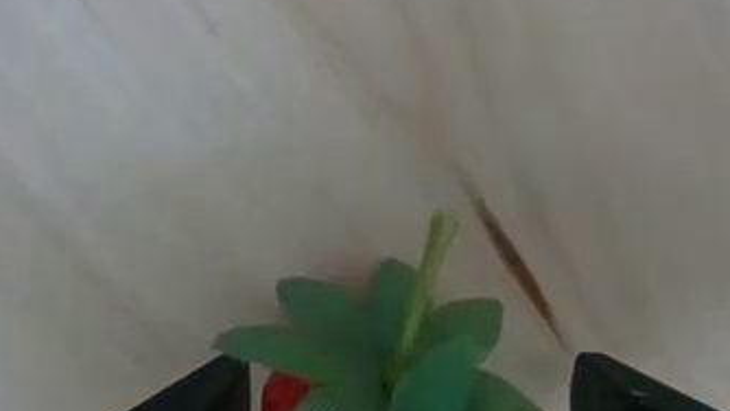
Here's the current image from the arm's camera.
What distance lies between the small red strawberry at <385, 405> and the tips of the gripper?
1.3 cm.
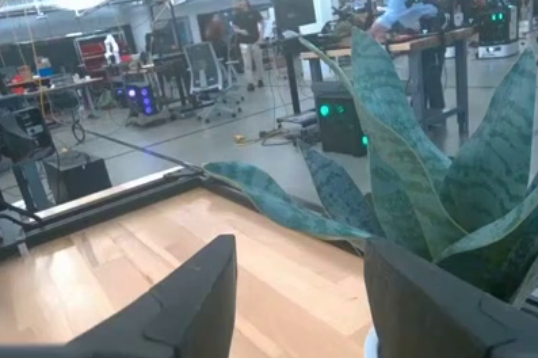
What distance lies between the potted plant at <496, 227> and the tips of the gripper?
8.4 cm.
